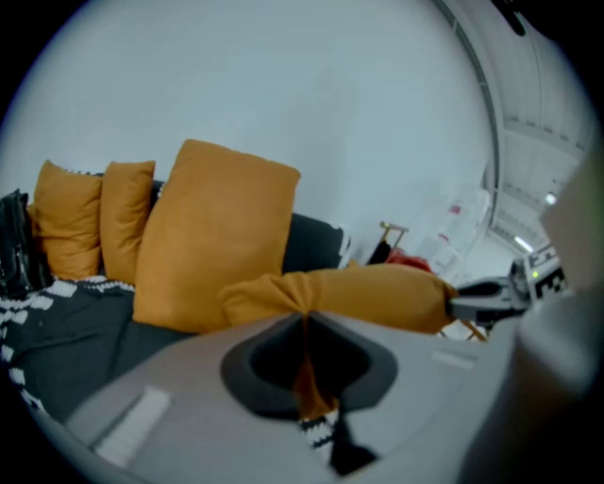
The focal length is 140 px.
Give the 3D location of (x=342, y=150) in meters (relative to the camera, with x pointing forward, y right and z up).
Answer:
(0.486, 0.152, 0.361)

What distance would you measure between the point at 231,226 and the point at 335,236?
0.436 meters

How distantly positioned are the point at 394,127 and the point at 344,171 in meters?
0.358

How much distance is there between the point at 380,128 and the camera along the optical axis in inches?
18.56

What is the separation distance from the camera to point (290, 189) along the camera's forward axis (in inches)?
15.48

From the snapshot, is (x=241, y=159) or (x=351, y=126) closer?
(x=241, y=159)

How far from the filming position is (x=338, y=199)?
59.5 centimetres

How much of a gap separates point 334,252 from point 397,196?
50.7cm

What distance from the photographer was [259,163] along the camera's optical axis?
0.360 meters

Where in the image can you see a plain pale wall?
[360, 94]

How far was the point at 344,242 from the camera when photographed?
63.9 cm

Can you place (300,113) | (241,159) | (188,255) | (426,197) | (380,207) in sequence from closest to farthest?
1. (188,255)
2. (241,159)
3. (300,113)
4. (380,207)
5. (426,197)

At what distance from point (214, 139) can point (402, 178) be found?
0.869 metres

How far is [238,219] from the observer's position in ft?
1.004

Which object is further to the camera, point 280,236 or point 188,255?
point 280,236

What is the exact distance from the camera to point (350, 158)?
512mm

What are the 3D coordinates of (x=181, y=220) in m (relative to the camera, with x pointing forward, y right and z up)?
(0.253, -0.264, 0.049)

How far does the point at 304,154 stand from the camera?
0.456 m
